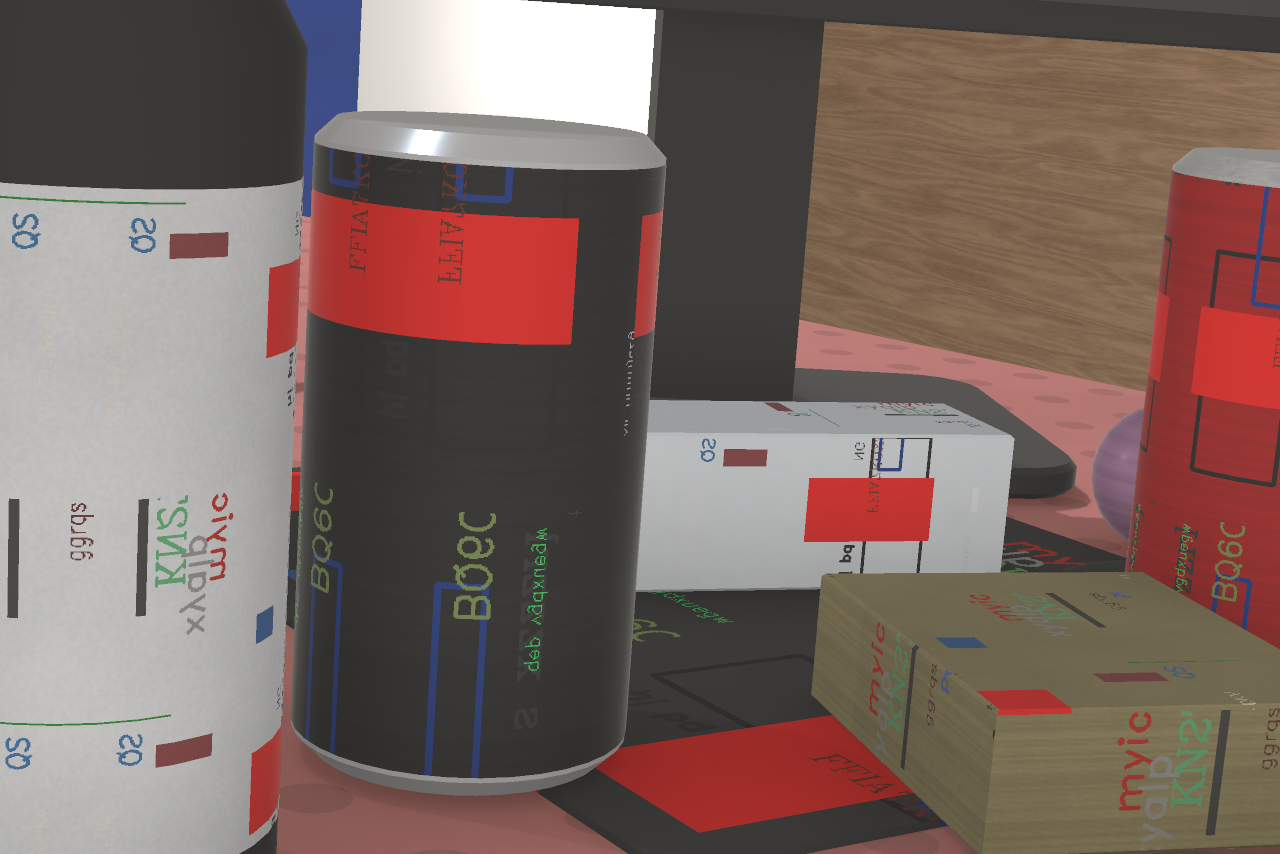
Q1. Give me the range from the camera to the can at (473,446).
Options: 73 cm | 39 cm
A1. 39 cm

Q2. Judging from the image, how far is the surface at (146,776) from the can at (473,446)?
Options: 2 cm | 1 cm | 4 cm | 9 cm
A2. 9 cm

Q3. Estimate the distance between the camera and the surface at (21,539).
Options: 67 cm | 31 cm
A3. 31 cm

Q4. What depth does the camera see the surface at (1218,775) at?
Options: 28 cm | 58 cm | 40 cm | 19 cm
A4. 40 cm

